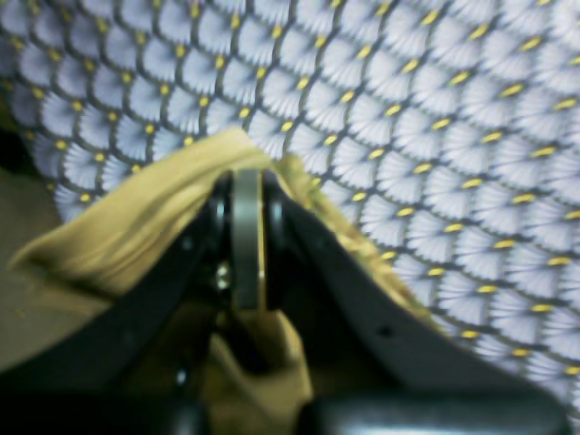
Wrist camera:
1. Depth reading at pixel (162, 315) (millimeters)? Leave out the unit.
60
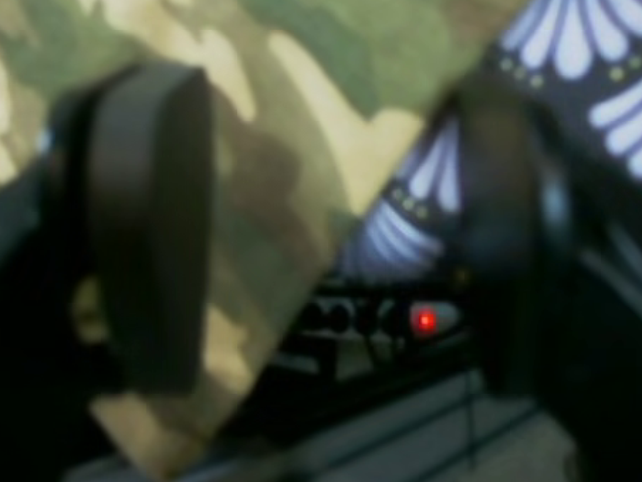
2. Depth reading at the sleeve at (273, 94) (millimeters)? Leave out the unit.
146
